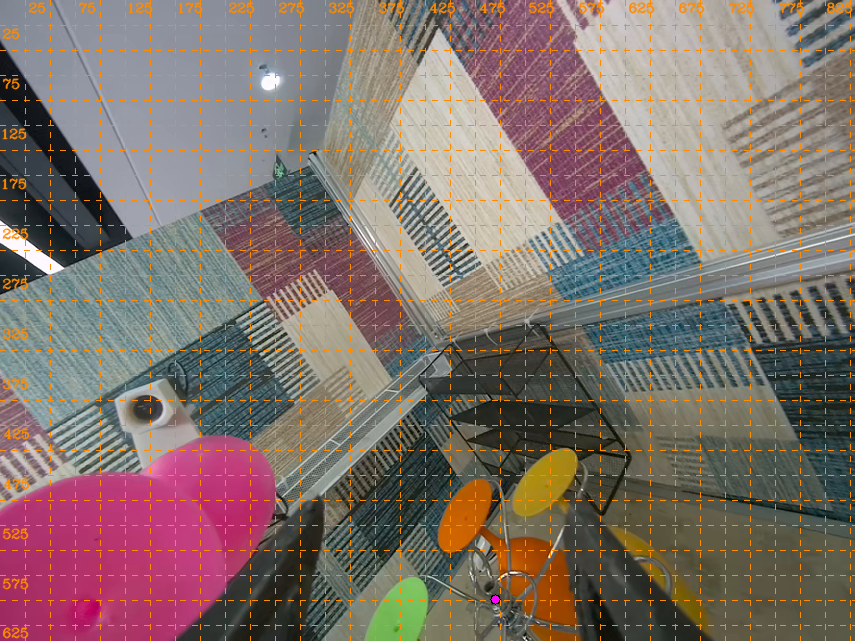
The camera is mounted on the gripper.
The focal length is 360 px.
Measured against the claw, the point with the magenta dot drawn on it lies right.
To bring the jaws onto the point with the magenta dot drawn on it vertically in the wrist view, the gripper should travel 8 inches down.
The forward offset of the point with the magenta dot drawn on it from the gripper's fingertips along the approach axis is 4 inches.
